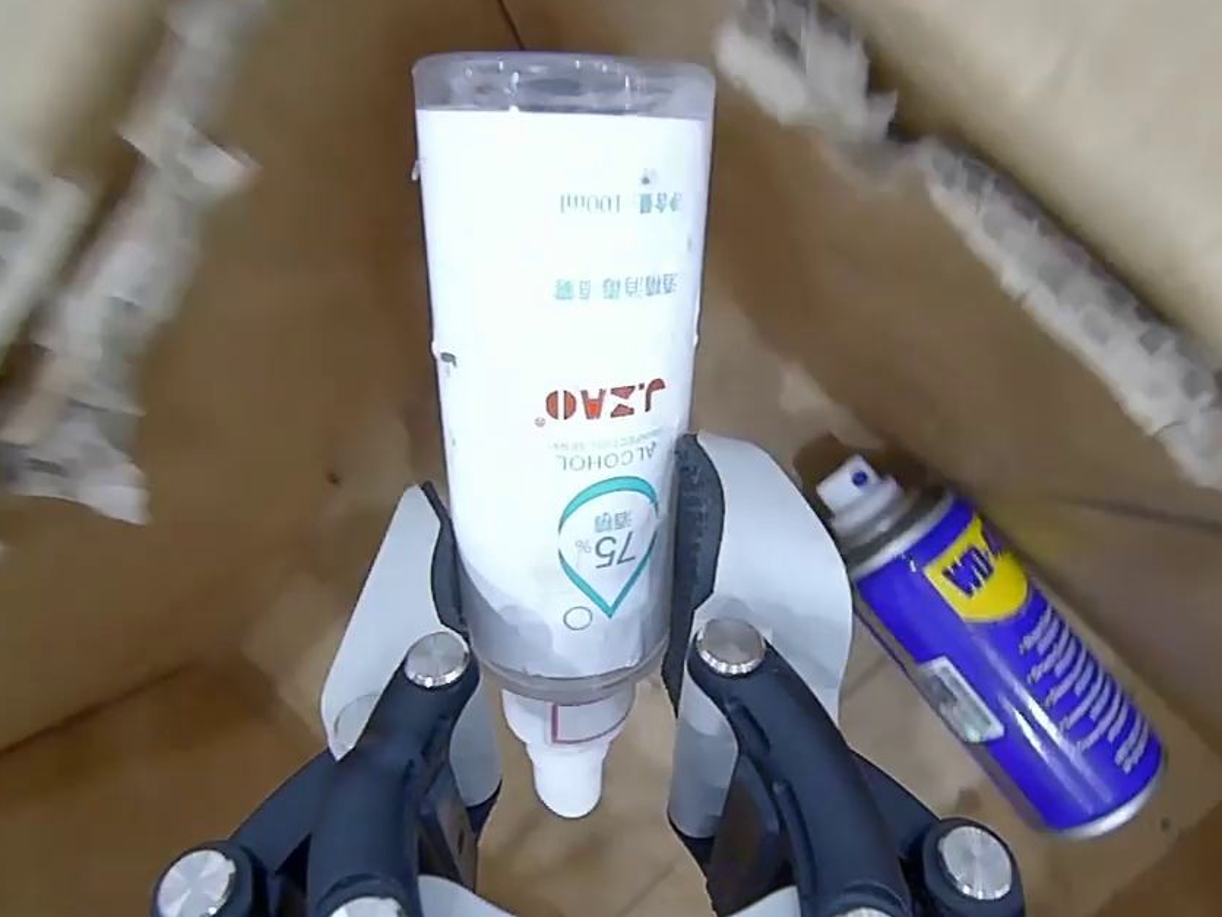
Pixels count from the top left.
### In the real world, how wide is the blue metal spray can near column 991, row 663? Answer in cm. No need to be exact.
Maybe 4 cm.

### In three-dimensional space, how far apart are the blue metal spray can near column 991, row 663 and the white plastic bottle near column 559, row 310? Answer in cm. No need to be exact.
Approximately 15 cm.

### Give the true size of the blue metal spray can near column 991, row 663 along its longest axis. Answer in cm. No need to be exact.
Around 12 cm long.

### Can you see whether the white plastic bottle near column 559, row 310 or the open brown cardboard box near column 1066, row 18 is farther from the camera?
The white plastic bottle, it's more distant.

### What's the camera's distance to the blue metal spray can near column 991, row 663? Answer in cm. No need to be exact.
Roughly 18 cm.

